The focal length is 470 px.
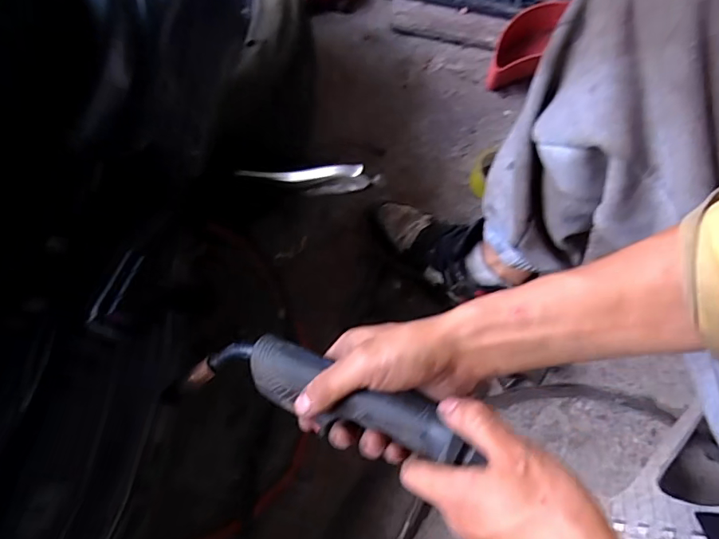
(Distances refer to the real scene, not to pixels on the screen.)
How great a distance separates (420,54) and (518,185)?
59.5 cm

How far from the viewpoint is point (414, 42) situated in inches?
37.54

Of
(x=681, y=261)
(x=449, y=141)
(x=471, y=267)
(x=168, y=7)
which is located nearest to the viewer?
(x=681, y=261)

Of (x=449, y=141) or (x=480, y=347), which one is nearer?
(x=480, y=347)

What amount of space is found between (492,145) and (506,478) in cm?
69.5

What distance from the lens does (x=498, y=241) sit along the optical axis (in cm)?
55.2

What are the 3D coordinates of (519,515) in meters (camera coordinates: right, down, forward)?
(0.086, 0.133, 0.255)

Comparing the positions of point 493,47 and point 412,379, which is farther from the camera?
point 493,47

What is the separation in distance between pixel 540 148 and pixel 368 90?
1.699 feet

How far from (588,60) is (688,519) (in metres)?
0.467

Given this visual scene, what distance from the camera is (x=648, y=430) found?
0.657 meters

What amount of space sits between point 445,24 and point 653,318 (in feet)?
2.821

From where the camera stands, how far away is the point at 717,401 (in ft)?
1.204

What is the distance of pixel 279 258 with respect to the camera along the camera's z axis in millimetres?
746

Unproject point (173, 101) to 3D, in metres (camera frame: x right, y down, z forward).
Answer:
(-0.207, -0.187, 0.526)

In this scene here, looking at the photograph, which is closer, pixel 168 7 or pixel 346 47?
pixel 168 7

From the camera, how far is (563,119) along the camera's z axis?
379 millimetres

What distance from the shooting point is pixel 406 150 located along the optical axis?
0.846m

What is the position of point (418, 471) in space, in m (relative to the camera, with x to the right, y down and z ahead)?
(0.038, 0.131, 0.305)

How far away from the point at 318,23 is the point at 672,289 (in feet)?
2.859

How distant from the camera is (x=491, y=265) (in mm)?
603

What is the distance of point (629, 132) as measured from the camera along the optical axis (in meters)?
0.346

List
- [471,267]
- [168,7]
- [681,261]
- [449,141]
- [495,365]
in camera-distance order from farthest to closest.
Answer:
1. [449,141]
2. [471,267]
3. [168,7]
4. [495,365]
5. [681,261]
